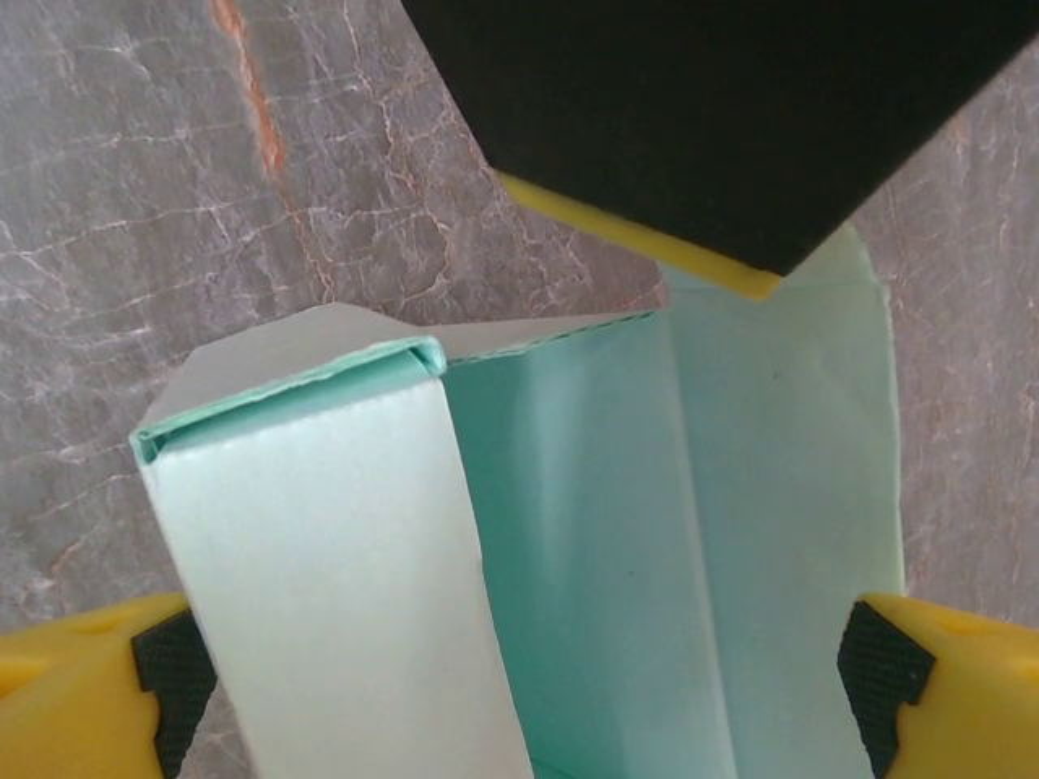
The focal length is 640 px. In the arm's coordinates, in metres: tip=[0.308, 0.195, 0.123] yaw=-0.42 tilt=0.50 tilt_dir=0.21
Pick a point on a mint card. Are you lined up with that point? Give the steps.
Mint card: pixel (569, 536)
Going straight down, the gripper lands at: (518, 610)
Error right in the image ≈ 0.035 m
Error up in the image ≈ -0.014 m (measured parallel to the ground, though from here the point appears above the landing spot)
Image right, in the arm's axes = (cos(yaw), sin(yaw)) = (cos(-0.42), sin(-0.42)) = (0.913, -0.408)
Image up, in the arm's axes = (-sin(yaw), cos(yaw)) = (0.408, 0.913)
Move = error right × image right + error up × image up = 0.035 × (0.913, -0.408) + (-0.014) × (0.408, 0.913) = (0.026, -0.027) m
New position = tip + move = (0.308, 0.195) + (0.026, -0.027) = (0.334, 0.168) m
Distance to move = √(0.026² + (-0.027)²) = 0.037 m
Lined up (within 0.02 m)? 0.037 ≥ 0.02, so no
